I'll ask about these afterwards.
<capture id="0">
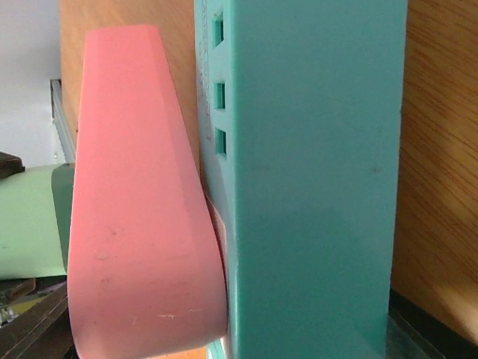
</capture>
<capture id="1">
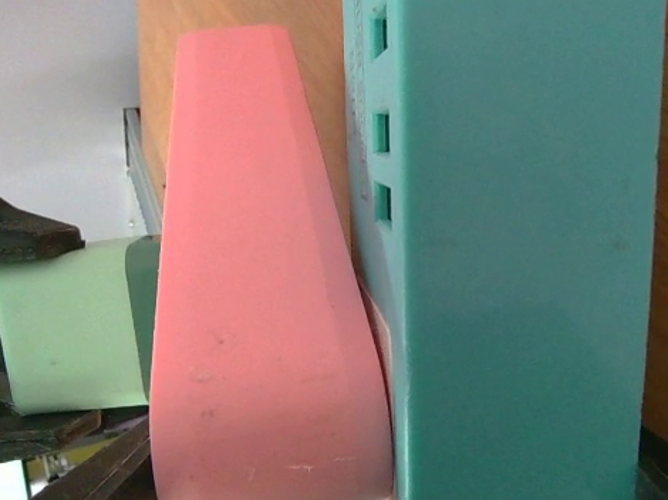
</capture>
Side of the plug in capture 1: left.
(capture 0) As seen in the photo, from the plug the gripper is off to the right.
